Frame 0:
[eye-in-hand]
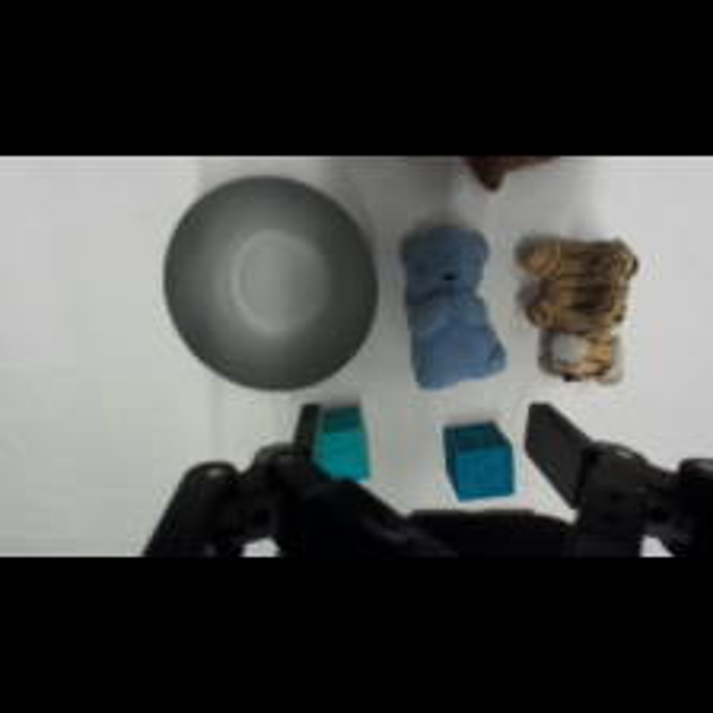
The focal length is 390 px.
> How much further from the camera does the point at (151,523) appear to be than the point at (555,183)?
About 3.8 inches
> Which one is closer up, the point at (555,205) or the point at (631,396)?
The point at (555,205)
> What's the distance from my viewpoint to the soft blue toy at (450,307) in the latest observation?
About 12.2 inches
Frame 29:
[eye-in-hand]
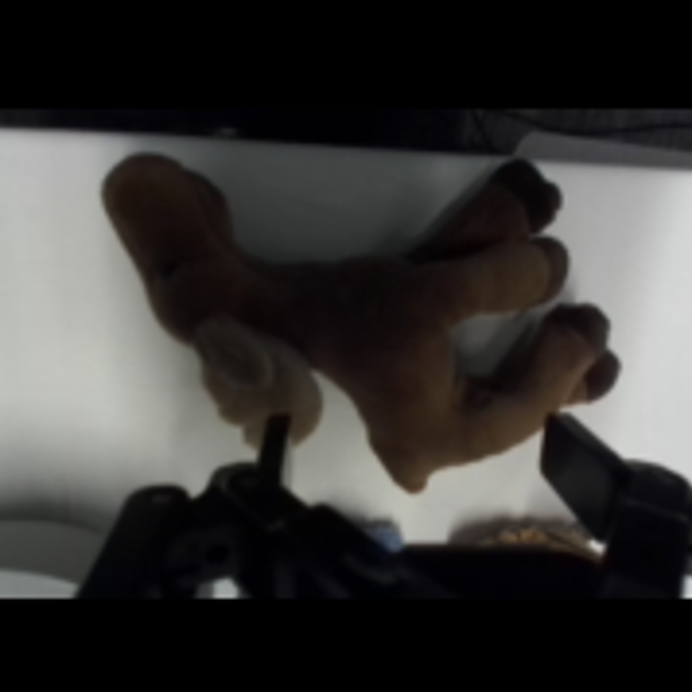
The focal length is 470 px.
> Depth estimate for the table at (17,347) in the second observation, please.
About 7.7 inches
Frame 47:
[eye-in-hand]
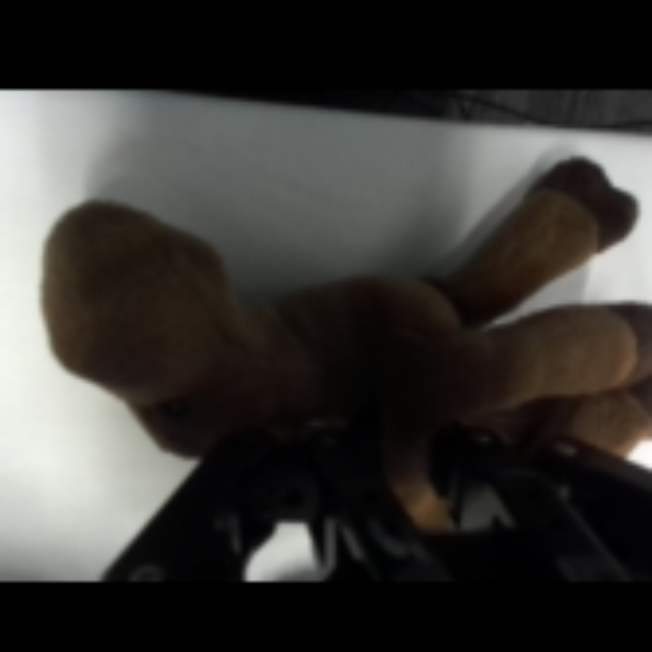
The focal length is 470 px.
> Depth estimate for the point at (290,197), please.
About 6.1 inches
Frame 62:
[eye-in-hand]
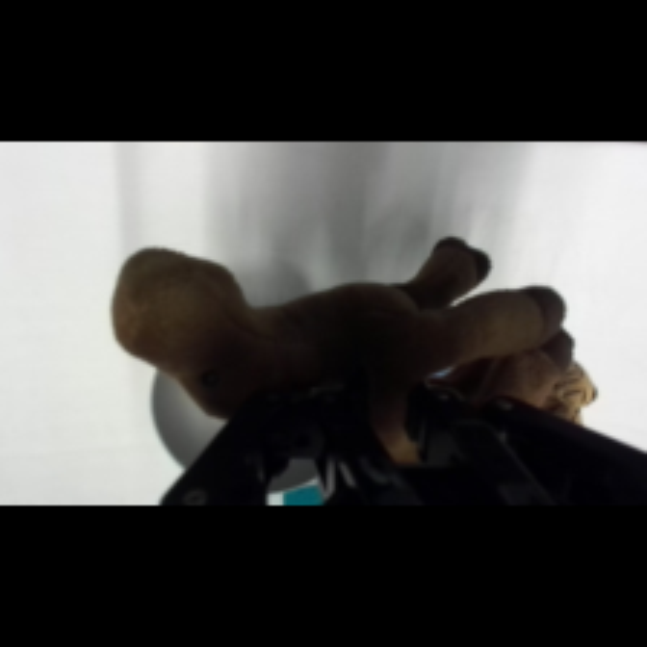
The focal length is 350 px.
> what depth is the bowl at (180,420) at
About 12.2 inches
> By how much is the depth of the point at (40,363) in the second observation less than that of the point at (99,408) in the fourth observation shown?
5.7 inches
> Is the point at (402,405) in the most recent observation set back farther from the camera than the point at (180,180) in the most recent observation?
No
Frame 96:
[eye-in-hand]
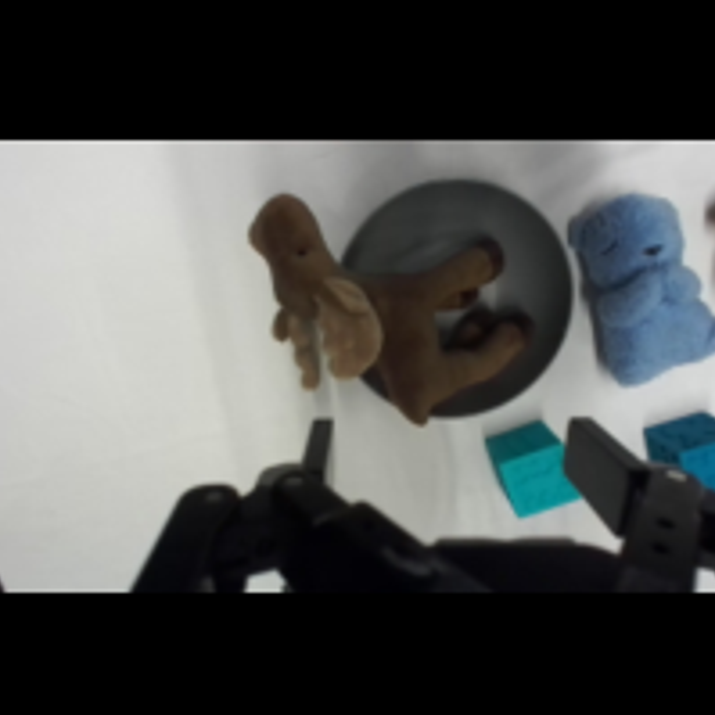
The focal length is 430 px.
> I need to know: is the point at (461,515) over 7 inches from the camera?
Yes
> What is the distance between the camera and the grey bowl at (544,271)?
About 12.6 inches
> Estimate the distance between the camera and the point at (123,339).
About 15.7 inches
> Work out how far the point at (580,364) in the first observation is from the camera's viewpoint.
About 13.6 inches
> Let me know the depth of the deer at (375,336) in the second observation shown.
About 7.0 inches
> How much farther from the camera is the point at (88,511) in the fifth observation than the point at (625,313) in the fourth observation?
3.2 inches
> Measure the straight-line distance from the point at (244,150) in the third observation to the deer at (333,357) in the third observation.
About 2.8 inches
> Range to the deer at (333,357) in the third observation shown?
About 5.2 inches
